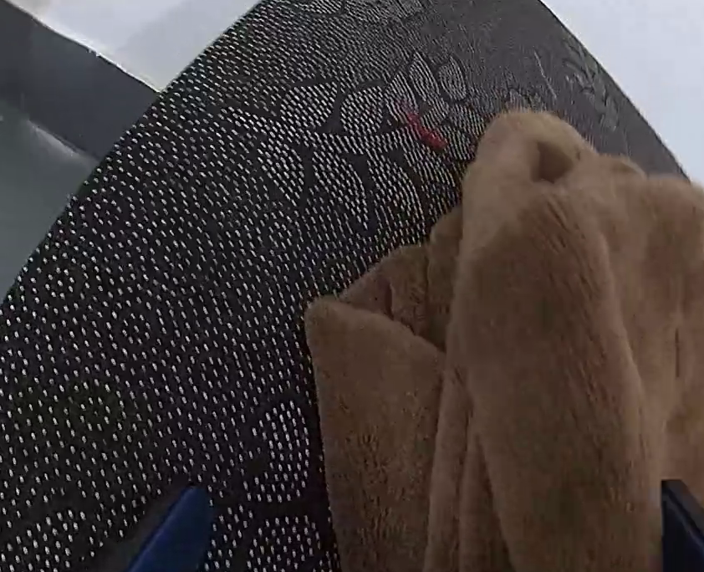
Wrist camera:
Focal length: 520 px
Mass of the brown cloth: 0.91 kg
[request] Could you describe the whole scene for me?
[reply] A crumpled, fuzzy brown cloth lies on a dark surface covered in small white dashes and leaf-like or floral patterns. There is a small red mark on the patterned surface, and pale areas show beyond its curved edge. Blue and black gripper tips poke in at the bottom corners.
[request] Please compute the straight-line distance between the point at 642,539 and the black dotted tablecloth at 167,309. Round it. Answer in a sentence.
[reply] They're about 0.12 m apart.
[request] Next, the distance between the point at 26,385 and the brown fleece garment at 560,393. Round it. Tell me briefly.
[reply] roughly 0.12 m
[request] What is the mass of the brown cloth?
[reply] 0.91 kg
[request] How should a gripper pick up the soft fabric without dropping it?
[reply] Pinch a raised fold firmly
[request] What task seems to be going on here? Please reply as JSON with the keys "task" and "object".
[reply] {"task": "handling or picking up a cloth", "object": "fuzzy brown cloth"}
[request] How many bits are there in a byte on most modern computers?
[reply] Eight bits
